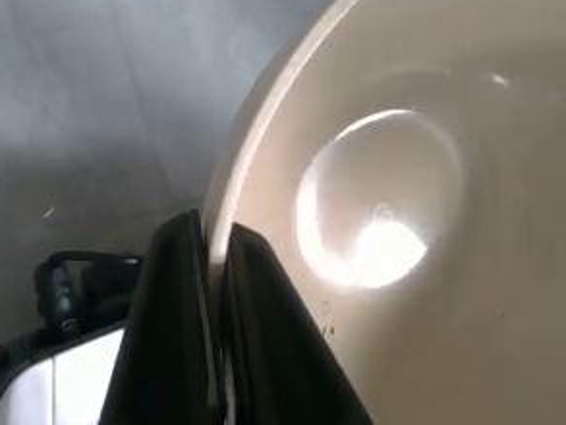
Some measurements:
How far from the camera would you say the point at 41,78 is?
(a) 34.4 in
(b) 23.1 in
b
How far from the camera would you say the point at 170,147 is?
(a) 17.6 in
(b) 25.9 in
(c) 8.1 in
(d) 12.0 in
b
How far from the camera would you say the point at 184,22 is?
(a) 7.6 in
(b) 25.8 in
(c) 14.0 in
b
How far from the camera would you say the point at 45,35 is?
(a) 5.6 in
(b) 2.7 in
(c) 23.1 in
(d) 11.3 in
c
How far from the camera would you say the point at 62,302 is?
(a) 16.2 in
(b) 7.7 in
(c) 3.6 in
a
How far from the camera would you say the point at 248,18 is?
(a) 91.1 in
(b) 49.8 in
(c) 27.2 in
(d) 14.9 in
c
